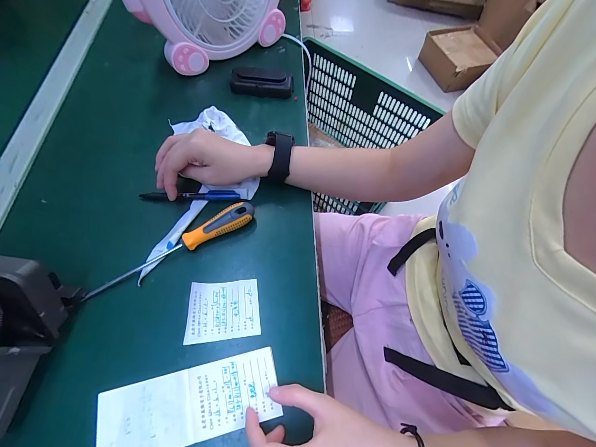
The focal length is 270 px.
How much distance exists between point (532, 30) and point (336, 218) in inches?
15.84

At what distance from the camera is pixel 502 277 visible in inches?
8.30

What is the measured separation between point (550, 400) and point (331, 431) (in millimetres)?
169

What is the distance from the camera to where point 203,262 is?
0.34 metres

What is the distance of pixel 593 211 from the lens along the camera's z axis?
15.5 centimetres

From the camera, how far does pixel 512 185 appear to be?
0.21 m

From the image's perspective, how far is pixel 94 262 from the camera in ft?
1.11

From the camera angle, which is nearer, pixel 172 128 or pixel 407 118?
pixel 172 128

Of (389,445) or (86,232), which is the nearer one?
(389,445)

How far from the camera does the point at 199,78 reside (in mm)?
476

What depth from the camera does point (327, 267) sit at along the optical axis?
1.734 ft

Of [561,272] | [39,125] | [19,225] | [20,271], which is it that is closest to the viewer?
[561,272]

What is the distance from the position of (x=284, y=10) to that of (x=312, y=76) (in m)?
0.65

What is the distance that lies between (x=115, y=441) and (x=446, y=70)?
1.74 m

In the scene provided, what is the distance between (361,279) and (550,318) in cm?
28.8

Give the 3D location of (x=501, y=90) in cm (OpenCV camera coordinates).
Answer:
(17.7, -11.6, 23.6)

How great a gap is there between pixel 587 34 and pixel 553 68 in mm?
22

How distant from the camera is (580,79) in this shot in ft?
0.58

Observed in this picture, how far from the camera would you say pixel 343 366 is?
1.515 feet

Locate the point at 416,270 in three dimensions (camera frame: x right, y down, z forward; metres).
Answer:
(0.174, 0.069, 0.399)

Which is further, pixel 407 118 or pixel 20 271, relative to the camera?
pixel 407 118

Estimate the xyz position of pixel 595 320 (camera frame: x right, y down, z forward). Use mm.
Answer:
(176, 57, 160)

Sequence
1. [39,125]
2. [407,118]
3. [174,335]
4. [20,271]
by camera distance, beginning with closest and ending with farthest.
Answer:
1. [20,271]
2. [174,335]
3. [39,125]
4. [407,118]
